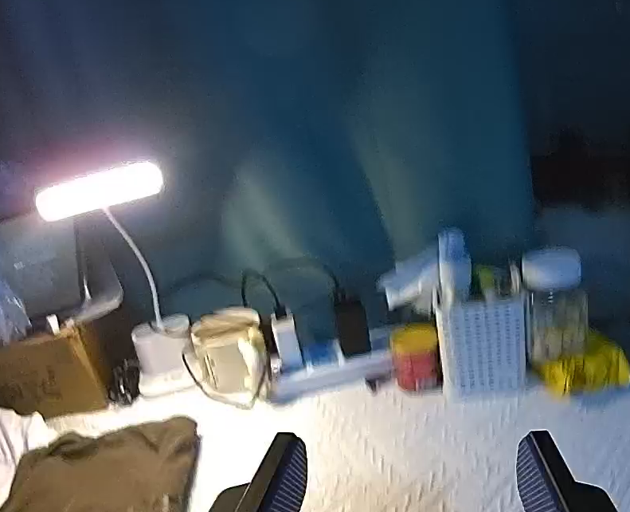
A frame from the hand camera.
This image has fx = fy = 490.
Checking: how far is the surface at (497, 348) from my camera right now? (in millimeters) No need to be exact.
493

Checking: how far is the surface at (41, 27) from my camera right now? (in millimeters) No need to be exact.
579

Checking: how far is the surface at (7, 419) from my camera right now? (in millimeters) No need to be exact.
551

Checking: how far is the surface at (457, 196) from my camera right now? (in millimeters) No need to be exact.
518

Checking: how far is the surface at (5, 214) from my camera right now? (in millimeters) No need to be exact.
632

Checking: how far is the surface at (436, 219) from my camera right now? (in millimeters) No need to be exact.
542

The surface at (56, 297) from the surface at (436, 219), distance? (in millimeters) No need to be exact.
501

